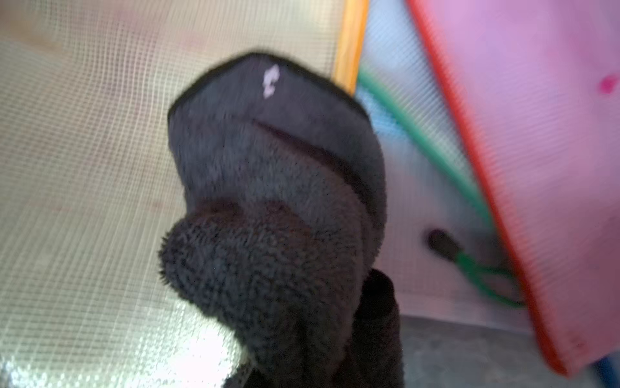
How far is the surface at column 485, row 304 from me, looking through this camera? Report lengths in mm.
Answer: 119
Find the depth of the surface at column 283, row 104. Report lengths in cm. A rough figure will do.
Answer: 11
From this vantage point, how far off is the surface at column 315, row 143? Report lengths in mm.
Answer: 103
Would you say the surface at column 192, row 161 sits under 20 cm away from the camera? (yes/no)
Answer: Yes.
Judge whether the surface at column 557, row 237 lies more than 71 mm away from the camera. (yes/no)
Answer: Yes.
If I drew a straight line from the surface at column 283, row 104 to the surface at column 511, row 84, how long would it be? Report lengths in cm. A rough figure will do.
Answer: 13
